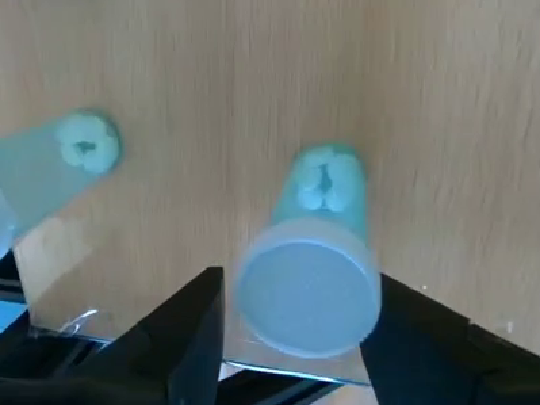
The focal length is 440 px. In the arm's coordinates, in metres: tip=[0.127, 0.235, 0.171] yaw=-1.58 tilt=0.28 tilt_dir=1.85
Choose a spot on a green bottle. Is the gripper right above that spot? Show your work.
Green bottle: pixel (311, 251)
Spot straight below the gripper: (297, 277)
Error right in the image ~ 0.006 m
Error up in the image ~ 0.023 m
Image right, in the arm's axes = (cos(yaw), sin(yaw)) = (cos(-1.58), sin(-1.58)) = (-0.009, -1.000)
Image up, in the arm's axes = (-sin(yaw), cos(yaw)) = (1.000, -0.009)
Move = error right * image right + error up * image up = 0.006 * (-0.009, -1.000) + 0.023 * (1.000, -0.009) = (0.023, -0.006) m
Goal = tip + move = (0.127, 0.235) + (0.023, -0.006) = (0.150, 0.229) m
Distance to move = sqrt(0.023**2 + (-0.006)**2) = 0.024 m
Lined up (within 0.02 m)? 0.024 >= 0.02, so no
